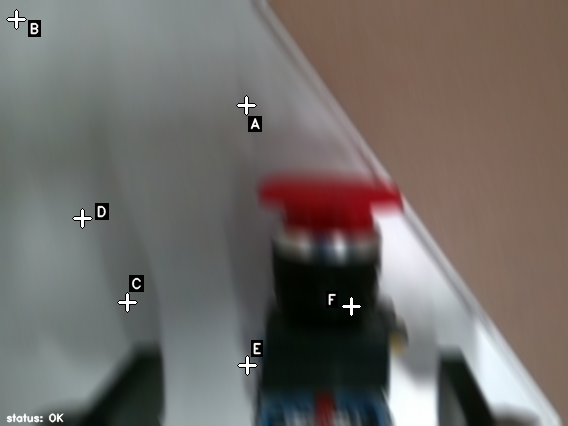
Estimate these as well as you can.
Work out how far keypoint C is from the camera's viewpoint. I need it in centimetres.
17 centimetres

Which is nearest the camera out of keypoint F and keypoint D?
keypoint F

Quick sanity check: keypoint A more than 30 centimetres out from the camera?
no

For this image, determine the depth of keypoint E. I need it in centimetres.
17 centimetres

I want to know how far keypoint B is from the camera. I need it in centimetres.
17 centimetres

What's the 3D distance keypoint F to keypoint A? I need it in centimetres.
7 centimetres

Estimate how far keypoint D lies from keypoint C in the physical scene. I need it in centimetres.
3 centimetres

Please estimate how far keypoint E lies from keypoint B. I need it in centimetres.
13 centimetres

